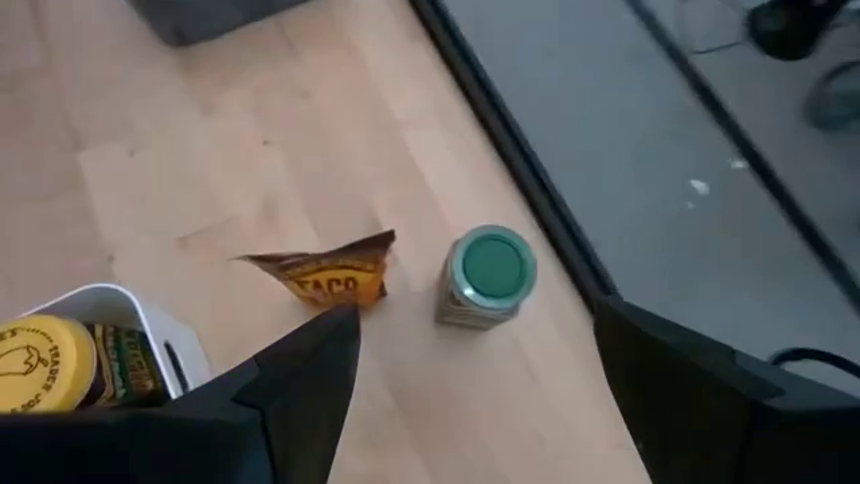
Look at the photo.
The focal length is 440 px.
(1) Ignoring left-right and up-down, how far ahead of the fingers along the approach axis is the green-lidded jar near <487, 276>?
Solution: Roughly 10.5 cm.
(2) What distance separates the orange-brown packet near <329, 277> from the camera?
Solution: Maybe 22.9 cm.
(3) Camera view: the orange-brown packet near <329, 277> left or right of the gripper?
Solution: The answer is left.
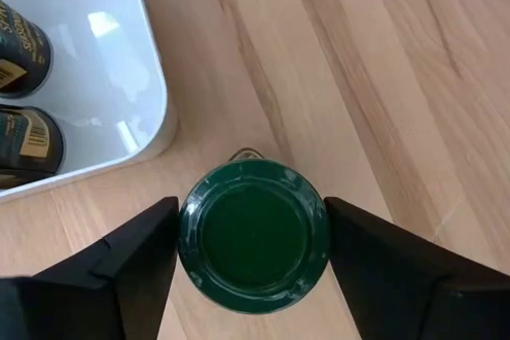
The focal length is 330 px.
(4) Ignoring left-right and up-down, how far ahead of the fingers along the approach axis is the white tray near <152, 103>?
Solution: Roughly 10.4 cm.
(5) What distance separates the green-lidded spice jar from the camera?
Solution: Maybe 9.1 cm.
(6) Camera view: the white tray left or right of the gripper?
Solution: The answer is left.
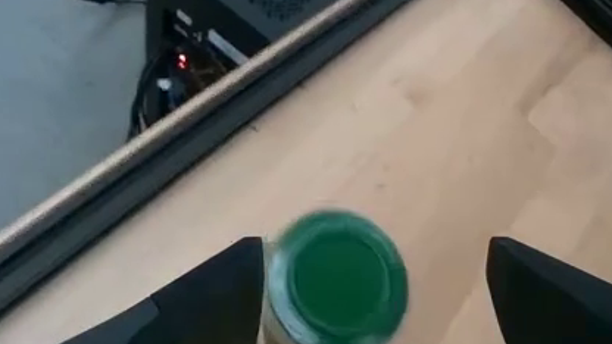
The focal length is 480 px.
(7) Ignoring left-right and up-down, how far ahead of the fingers along the approach axis is the green-lidded jar?
Solution: Roughly 2.1 cm.
